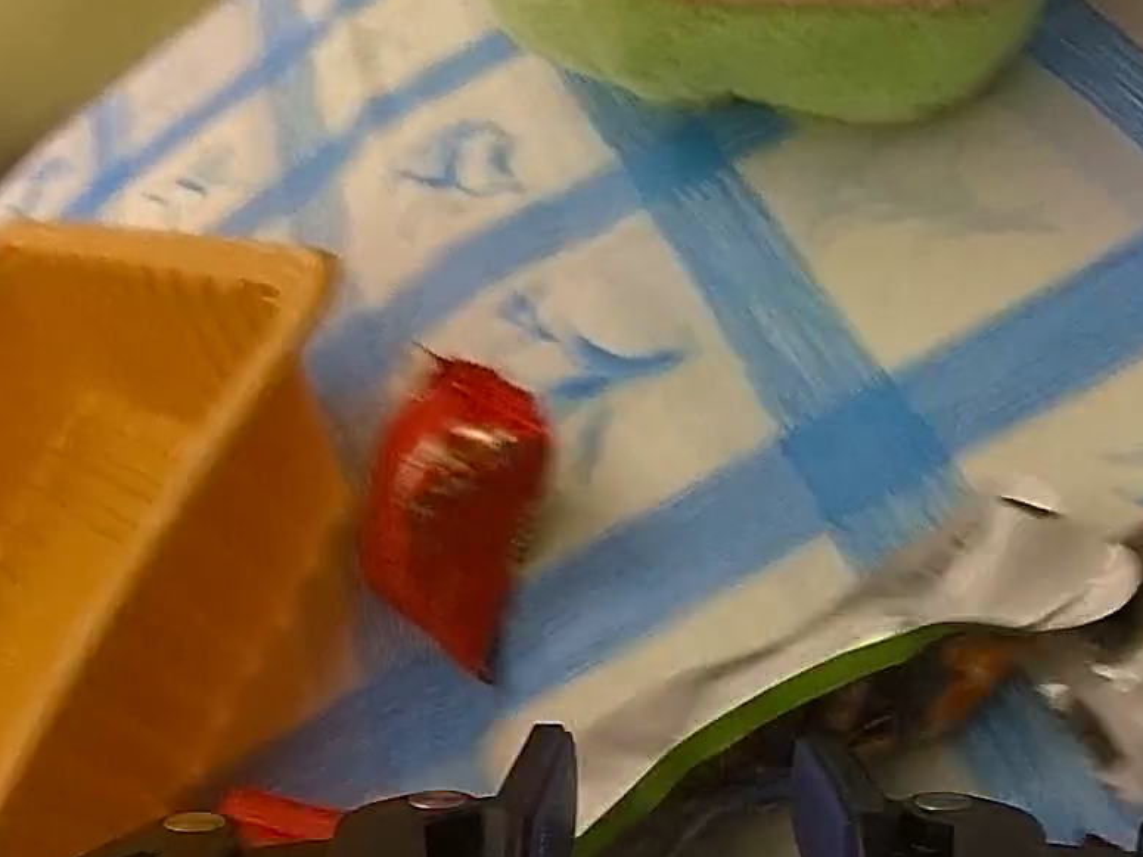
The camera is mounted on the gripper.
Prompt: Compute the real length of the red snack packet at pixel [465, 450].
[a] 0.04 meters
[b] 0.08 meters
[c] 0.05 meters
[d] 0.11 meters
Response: [c]

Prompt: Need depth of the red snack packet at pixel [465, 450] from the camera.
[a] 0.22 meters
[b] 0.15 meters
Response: [a]

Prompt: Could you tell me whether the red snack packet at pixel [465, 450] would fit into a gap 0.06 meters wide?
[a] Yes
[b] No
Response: [a]

